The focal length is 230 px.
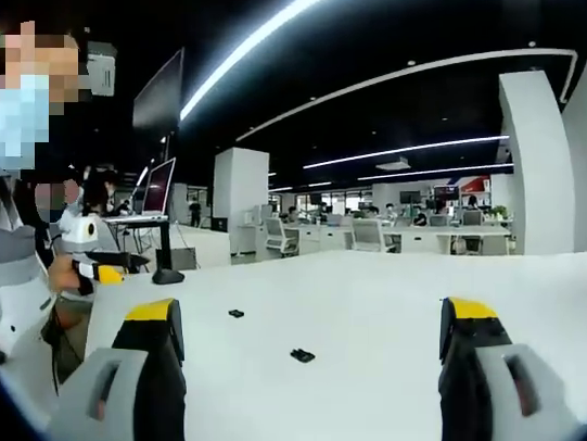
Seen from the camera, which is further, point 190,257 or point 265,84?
point 265,84

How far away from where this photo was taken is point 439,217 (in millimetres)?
3800

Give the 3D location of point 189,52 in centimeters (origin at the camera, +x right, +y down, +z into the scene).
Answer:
(-128.0, -190.2, 193.3)

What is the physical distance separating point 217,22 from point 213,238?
7.345 feet

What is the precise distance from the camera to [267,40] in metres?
1.925

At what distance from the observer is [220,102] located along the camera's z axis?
333.4 cm

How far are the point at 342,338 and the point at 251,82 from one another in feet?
10.889

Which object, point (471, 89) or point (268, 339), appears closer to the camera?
point (268, 339)

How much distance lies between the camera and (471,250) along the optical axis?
3311mm

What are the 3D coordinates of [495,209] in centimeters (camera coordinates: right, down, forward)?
(413.0, -14.2, 335.5)

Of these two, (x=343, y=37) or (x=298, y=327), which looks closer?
(x=298, y=327)

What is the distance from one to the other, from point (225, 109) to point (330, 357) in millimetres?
4126

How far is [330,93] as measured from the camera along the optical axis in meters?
2.924

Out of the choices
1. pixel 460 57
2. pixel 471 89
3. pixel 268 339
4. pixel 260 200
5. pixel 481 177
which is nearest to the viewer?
pixel 268 339

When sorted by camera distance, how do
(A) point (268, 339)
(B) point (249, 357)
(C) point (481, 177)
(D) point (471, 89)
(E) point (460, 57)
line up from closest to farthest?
(B) point (249, 357), (A) point (268, 339), (E) point (460, 57), (D) point (471, 89), (C) point (481, 177)

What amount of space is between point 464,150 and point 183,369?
18.321ft

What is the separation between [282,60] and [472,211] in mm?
4203

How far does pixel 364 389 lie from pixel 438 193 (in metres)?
5.074

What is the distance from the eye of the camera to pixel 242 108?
11.625ft

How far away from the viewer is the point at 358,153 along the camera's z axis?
16.423 feet

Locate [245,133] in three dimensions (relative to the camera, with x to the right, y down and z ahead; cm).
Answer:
(-104.4, -183.6, 455.6)

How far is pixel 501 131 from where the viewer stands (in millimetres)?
2828

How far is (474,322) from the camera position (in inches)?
2.67
